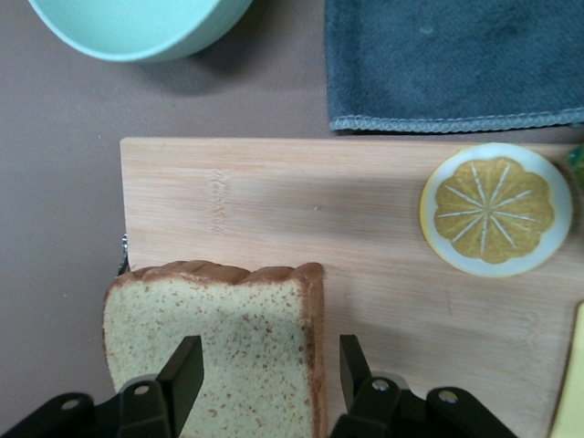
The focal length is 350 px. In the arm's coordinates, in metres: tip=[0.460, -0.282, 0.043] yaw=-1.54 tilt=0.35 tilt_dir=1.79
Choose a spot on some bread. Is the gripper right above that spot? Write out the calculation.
Bread: at (258, 319)
Going straight down, the gripper lands at: (284, 331)
Error right in the image ≈ -0.015 m
Error up in the image ≈ 0.004 m
Image right, in the arm's axes = (cos(yaw), sin(yaw)) = (cos(-1.54), sin(-1.54)) = (0.031, -1.000)
Image up, in the arm's axes = (-sin(yaw), cos(yaw)) = (1.000, 0.031)
Move = error right · image right + error up · image up = -0.015 · (0.031, -1.000) + 0.004 · (1.000, 0.031) = (0.004, 0.015) m
New position = tip + move = (0.460, -0.282) + (0.004, 0.015) = (0.464, -0.267) m
Distance to move = √(0.004² + 0.015²) = 0.016 m
Lined up (within 0.02 m)? 0.016 < 0.02, so yes
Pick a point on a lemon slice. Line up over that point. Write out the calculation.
Lemon slice: at (495, 205)
Going straight down, the gripper lands at: (284, 331)
Error right in the image ≈ 0.092 m
Error up in the image ≈ 0.066 m
Image right, in the arm's axes = (cos(yaw), sin(yaw)) = (cos(-1.54), sin(-1.54)) = (0.031, -1.000)
Image up, in the arm's axes = (-sin(yaw), cos(yaw)) = (1.000, 0.031)
Move = error right · image right + error up · image up = 0.092 · (0.031, -1.000) + 0.066 · (1.000, 0.031) = (0.069, -0.090) m
New position = tip + move = (0.460, -0.282) + (0.069, -0.090) = (0.529, -0.372) m
Distance to move = √(0.069² + (-0.090)²) = 0.113 m
Lined up to begin with (within 0.02 m)? 0.113 ≥ 0.02, so no
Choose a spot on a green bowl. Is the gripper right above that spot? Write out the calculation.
Green bowl: at (122, 31)
Going straight down, the gripper lands at: (284, 331)
Error right in the image ≈ -0.087 m
Error up in the image ≈ 0.153 m
Image right, in the arm's axes = (cos(yaw), sin(yaw)) = (cos(-1.54), sin(-1.54)) = (0.031, -1.000)
Image up, in the arm's axes = (-sin(yaw), cos(yaw)) = (1.000, 0.031)
Move = error right · image right + error up · image up = -0.087 · (0.031, -1.000) + 0.153 · (1.000, 0.031) = (0.150, 0.092) m
New position = tip + move = (0.460, -0.282) + (0.150, 0.092) = (0.610, -0.190) m
Distance to move = √(0.150² + 0.092²) = 0.176 m
Lined up (within 0.02 m)? 0.176 ≥ 0.02, so no
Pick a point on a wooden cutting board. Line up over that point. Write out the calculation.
Wooden cutting board: at (250, 204)
Going straight down, the gripper lands at: (284, 331)
Error right in the image ≈ -0.025 m
Error up in the image ≈ 0.062 m
Image right, in the arm's axes = (cos(yaw), sin(yaw)) = (cos(-1.54), sin(-1.54)) = (0.031, -1.000)
Image up, in the arm's axes = (-sin(yaw), cos(yaw)) = (1.000, 0.031)
Move = error right · image right + error up · image up = -0.025 · (0.031, -1.000) + 0.062 · (1.000, 0.031) = (0.061, 0.027) m
New position = tip + move = (0.460, -0.282) + (0.061, 0.027) = (0.521, -0.255) m
Distance to move = √(0.061² + 0.027²) = 0.067 m
Lined up to begin with (within 0.02 m)? 0.067 ≥ 0.02, so no
